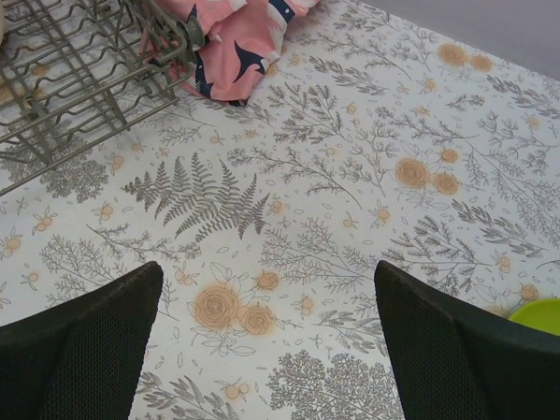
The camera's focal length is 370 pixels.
Q: Estimate the left/right move needed to align the gripper with the lime green plate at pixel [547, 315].
A: right: 0.276 m
Q: Distance from the jaw tips to the lime green plate along the approach axis?
A: around 0.081 m
